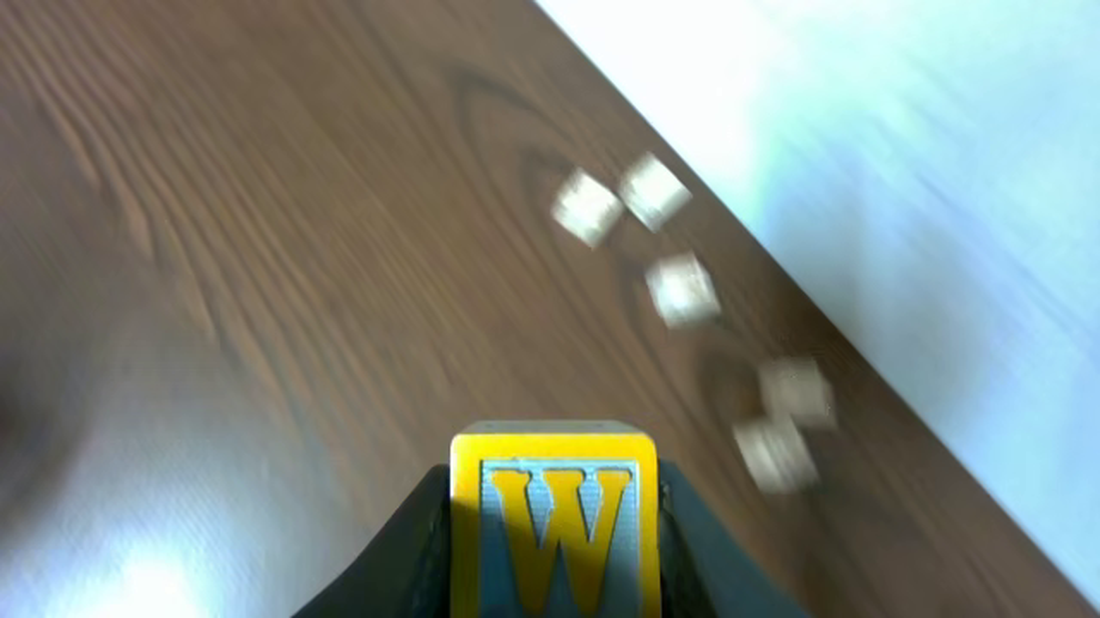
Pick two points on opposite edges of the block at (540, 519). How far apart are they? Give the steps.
Physical size ≈ 3.1 cm
Endpoints: (451, 519), (657, 519)
Size in pixels = 657 - 451 = 206 px
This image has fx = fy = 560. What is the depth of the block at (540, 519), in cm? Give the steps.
Depth = focal length · physical size / size in pixels = 560 · 3.1 / 206 = 8.4 cm
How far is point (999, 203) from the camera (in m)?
0.28
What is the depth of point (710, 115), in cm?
39.5
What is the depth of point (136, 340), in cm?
34.7
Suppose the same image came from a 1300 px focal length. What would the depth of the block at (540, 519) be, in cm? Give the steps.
Depth = focal length · physical size / size in pixels = 1300 · 3.1 / 206 = 19.6 cm
